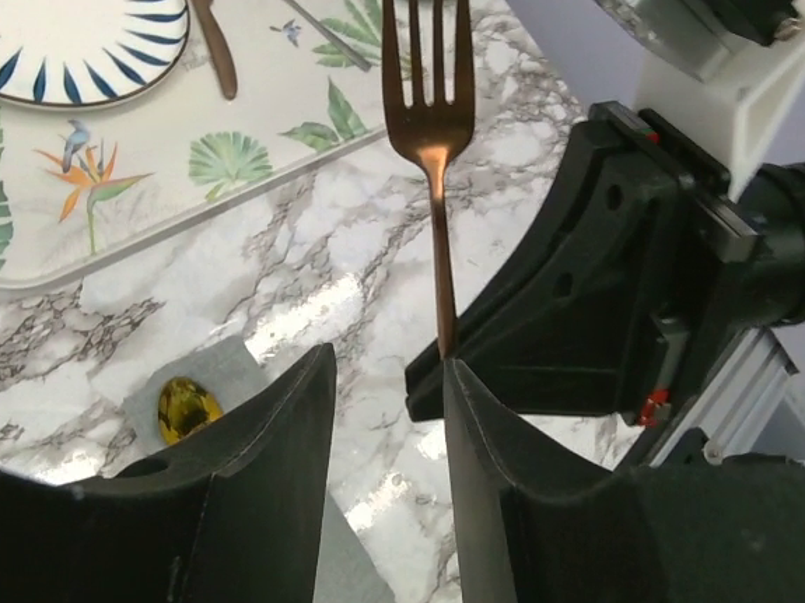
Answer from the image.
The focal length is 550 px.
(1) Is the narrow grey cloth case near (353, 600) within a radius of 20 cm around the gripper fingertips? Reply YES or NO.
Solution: NO
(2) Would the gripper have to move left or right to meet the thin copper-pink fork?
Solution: Right!
